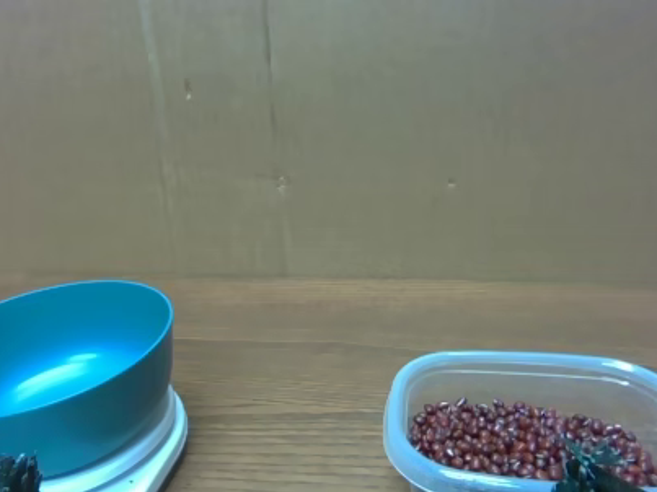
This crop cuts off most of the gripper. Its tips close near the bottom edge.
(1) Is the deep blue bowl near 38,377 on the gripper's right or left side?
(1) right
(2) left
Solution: 2
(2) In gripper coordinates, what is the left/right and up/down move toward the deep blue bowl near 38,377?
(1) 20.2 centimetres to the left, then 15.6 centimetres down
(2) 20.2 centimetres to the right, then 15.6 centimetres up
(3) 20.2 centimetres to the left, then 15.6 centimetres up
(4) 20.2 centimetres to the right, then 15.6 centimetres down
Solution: 1
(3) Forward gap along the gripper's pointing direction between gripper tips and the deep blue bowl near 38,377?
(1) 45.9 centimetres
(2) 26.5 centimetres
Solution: 2
